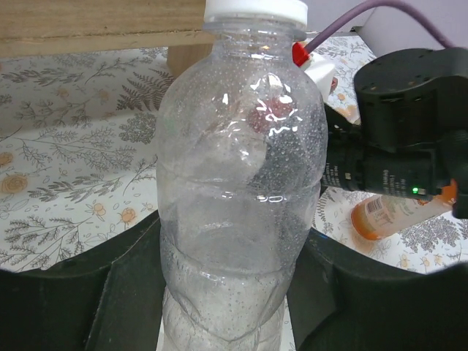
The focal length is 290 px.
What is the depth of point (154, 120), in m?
0.455
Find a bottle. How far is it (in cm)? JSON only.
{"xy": [243, 134], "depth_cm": 7.5}
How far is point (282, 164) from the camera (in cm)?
7.8
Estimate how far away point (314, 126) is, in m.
0.084
